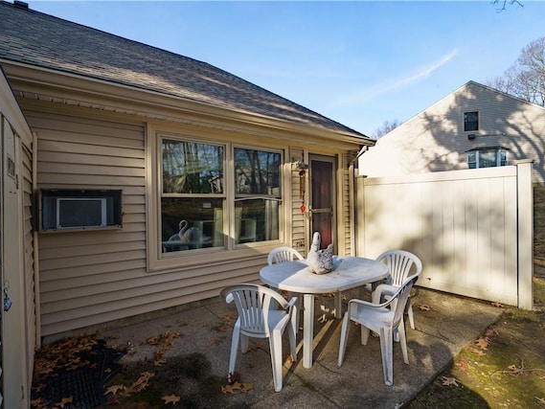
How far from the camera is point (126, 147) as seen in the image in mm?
3464

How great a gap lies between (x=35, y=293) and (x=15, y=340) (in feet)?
5.31

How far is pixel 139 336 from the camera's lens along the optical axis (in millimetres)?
3219

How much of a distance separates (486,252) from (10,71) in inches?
225

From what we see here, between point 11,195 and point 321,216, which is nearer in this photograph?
point 11,195

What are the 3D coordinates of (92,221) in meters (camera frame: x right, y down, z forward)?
(-1.94, 0.19, 3.18)

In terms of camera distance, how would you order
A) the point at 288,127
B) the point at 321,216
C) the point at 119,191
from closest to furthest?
the point at 119,191
the point at 288,127
the point at 321,216

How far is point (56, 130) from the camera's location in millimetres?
3061

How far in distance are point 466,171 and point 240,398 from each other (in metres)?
4.21

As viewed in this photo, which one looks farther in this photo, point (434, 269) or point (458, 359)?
point (434, 269)

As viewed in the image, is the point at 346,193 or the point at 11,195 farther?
the point at 346,193

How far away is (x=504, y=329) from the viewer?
3.35m

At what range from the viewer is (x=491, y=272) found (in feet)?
13.3

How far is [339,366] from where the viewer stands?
260 cm

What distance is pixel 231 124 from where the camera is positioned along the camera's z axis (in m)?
4.07

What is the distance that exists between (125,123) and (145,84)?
0.53m

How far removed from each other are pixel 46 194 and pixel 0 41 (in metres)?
1.62

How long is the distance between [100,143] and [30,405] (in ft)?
8.00

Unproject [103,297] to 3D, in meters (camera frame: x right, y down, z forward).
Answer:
(-1.91, 1.05, 3.34)

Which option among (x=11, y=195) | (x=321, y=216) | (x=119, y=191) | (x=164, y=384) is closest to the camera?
(x=11, y=195)

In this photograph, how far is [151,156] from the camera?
3.59 metres

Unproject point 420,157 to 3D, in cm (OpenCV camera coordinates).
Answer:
(778, -248, 1563)

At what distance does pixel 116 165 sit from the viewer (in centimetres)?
340
